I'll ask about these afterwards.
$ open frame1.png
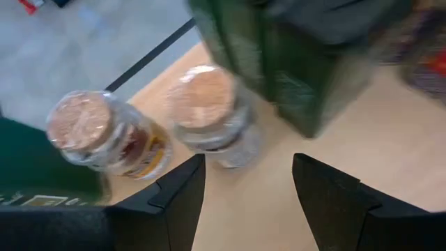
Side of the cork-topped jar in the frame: left.
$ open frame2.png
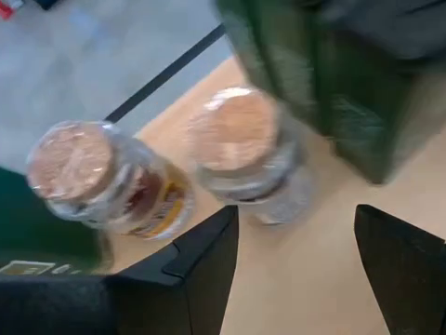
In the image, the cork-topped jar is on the left.
